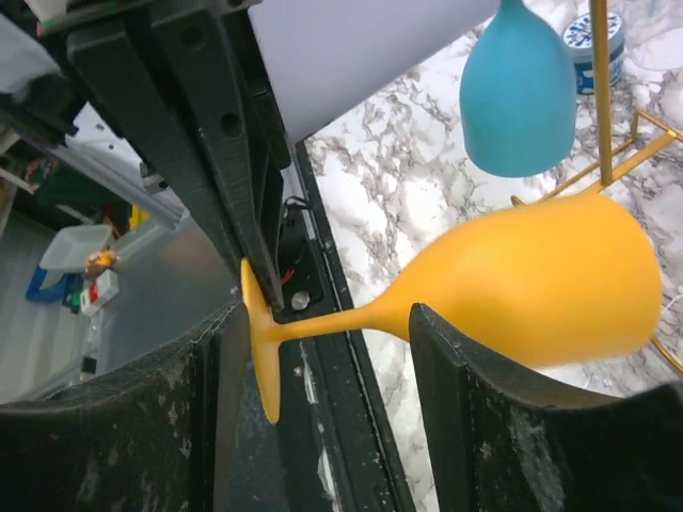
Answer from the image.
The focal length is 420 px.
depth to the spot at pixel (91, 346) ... 82.9 centimetres
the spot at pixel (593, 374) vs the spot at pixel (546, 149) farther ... The spot at pixel (593, 374)
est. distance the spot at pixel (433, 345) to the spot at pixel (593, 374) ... 36.4 centimetres
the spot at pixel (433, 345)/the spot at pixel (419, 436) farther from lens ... The spot at pixel (419, 436)
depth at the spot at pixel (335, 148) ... 73.1 centimetres
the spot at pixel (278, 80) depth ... 73.4 centimetres
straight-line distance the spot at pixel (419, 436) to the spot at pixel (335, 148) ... 48.8 centimetres
